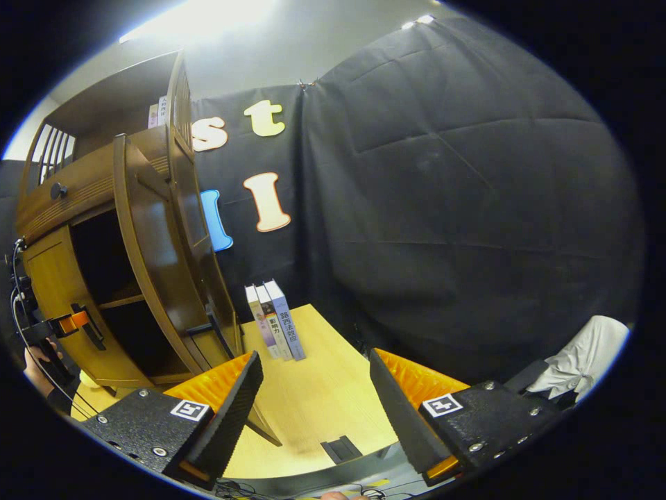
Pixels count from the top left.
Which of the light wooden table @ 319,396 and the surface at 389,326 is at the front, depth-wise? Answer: the light wooden table @ 319,396
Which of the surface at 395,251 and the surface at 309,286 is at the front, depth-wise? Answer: the surface at 395,251
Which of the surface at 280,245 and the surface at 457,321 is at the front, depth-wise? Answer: the surface at 457,321
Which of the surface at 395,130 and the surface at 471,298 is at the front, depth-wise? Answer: the surface at 471,298
